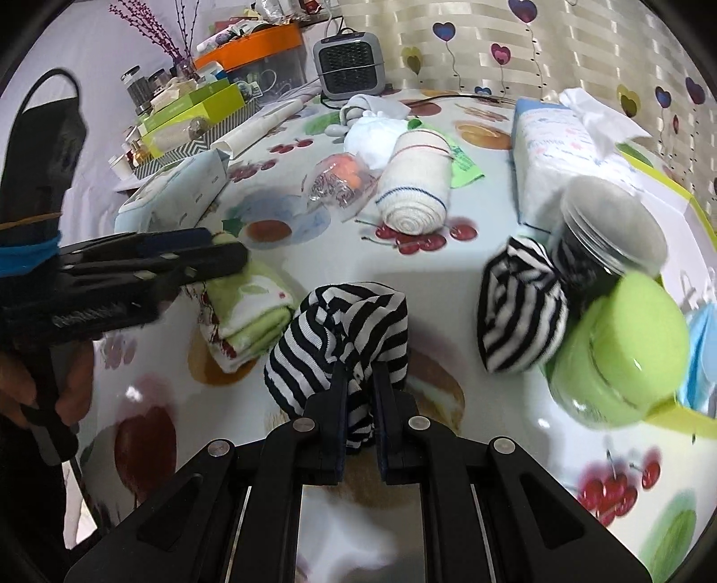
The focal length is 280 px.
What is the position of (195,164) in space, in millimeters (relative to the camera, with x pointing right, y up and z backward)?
(-174, 147, -235)

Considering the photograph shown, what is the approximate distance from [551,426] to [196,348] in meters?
0.21

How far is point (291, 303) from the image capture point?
0.14 metres

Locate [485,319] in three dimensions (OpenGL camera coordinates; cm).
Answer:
(6.2, -0.9, -12.3)

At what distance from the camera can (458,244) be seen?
167mm

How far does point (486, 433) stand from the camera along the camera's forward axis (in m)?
0.10

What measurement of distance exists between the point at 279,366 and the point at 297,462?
0.220ft

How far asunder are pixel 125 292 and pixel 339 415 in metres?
0.09

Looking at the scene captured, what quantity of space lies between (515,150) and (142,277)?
0.27 metres

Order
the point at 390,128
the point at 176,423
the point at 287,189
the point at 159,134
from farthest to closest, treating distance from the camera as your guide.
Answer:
the point at 159,134
the point at 287,189
the point at 390,128
the point at 176,423

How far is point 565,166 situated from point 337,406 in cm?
17.2

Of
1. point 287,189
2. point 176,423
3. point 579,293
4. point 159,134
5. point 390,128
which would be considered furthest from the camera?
point 159,134

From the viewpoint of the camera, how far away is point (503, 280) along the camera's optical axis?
12.5cm

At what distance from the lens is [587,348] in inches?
3.04

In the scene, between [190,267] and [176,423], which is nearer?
[190,267]

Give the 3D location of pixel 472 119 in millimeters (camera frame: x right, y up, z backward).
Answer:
(151, 236, -280)

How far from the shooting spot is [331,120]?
346mm

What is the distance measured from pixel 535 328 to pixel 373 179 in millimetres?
155

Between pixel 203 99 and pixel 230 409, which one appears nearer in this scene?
pixel 230 409

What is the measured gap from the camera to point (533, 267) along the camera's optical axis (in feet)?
0.38

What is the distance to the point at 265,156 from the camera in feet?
1.02

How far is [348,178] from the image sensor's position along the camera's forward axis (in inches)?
7.63

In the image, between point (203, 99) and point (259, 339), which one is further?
point (203, 99)
